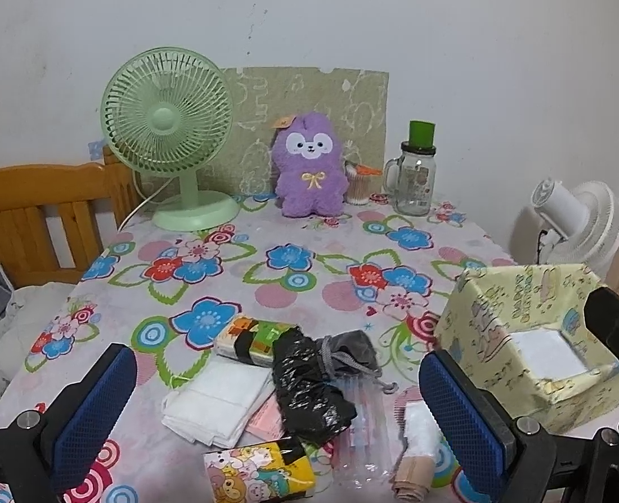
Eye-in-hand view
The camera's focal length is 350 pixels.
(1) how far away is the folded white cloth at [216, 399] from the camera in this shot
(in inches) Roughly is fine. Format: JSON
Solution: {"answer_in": 10}
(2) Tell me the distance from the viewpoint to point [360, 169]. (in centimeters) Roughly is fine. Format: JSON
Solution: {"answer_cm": 67}
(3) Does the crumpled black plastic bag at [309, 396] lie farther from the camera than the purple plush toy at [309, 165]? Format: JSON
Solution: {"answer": false}
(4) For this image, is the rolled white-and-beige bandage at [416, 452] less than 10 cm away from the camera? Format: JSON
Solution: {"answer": false}
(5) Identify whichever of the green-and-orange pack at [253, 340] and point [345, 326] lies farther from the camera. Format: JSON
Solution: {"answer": "point [345, 326]"}
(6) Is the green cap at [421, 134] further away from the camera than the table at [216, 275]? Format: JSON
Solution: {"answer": true}
